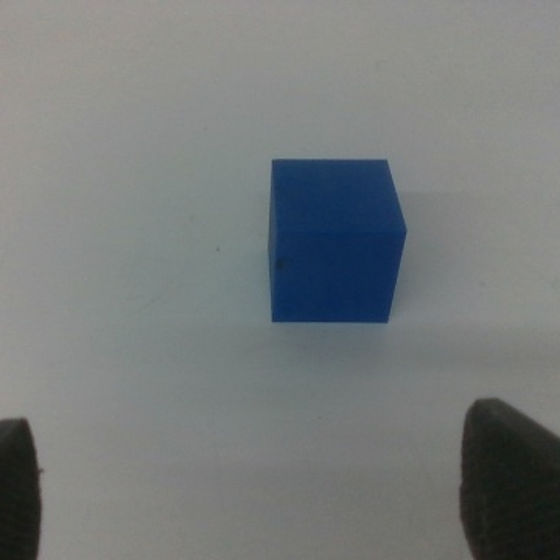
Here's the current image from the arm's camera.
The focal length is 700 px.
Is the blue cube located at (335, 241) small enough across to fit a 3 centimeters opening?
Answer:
no
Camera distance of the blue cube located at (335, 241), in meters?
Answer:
0.259 meters
